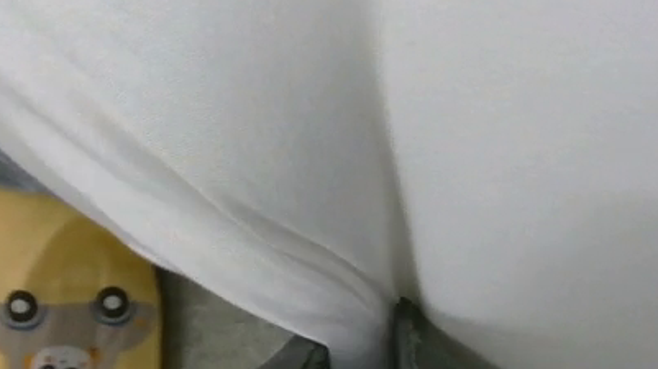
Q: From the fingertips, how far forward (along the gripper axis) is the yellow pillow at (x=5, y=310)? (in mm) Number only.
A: 104
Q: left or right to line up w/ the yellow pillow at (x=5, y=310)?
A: left
